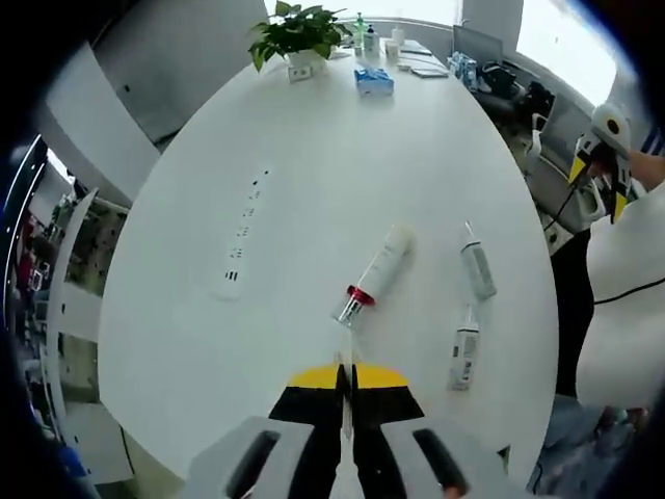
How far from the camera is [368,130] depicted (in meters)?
0.433

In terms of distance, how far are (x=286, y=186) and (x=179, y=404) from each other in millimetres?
480

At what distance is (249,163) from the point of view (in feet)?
1.439

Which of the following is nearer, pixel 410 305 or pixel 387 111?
pixel 410 305

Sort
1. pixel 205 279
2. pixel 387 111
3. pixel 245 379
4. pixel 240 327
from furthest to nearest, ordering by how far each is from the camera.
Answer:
pixel 387 111 > pixel 205 279 > pixel 240 327 > pixel 245 379

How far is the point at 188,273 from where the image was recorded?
1.163 feet

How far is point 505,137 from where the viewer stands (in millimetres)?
1153

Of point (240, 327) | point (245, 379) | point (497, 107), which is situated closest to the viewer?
point (245, 379)

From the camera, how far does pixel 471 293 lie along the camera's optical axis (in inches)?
11.31

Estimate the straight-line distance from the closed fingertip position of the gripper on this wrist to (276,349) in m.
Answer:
0.206

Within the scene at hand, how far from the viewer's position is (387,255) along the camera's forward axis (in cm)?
29.1

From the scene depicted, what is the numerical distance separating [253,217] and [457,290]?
1.211 feet

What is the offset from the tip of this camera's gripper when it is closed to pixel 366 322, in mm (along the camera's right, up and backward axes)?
(36, -31, -169)

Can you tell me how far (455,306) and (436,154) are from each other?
0.309m

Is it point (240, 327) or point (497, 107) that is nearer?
point (240, 327)

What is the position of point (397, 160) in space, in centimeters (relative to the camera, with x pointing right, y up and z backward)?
(10.9, 20.2, -38.9)

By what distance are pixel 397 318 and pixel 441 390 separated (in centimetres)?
12.5

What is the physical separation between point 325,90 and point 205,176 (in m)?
0.450

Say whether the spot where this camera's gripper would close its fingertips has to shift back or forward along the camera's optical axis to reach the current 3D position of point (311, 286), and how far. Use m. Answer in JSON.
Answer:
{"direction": "forward", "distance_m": 0.196}

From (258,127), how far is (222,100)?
0.468m

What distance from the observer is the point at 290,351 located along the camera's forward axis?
0.289m

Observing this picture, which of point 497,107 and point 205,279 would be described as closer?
point 205,279

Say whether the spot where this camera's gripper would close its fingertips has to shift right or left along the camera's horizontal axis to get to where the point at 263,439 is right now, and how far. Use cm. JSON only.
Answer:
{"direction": "left", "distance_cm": 2.0}

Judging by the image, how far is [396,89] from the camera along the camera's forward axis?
51.0 cm

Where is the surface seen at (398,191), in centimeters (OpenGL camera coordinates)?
(9.9, 12.5, -36.2)

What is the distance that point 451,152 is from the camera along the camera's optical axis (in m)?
0.389

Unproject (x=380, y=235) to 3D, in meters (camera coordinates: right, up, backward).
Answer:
(0.060, 0.043, -0.337)
